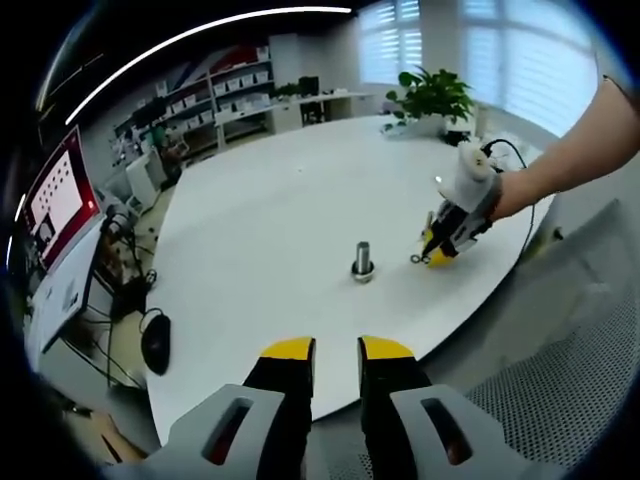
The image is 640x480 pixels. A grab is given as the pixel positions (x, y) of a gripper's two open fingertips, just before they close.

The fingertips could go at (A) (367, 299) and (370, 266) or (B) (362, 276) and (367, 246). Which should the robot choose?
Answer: B

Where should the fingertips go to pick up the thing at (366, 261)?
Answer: [[348, 256], [377, 265]]

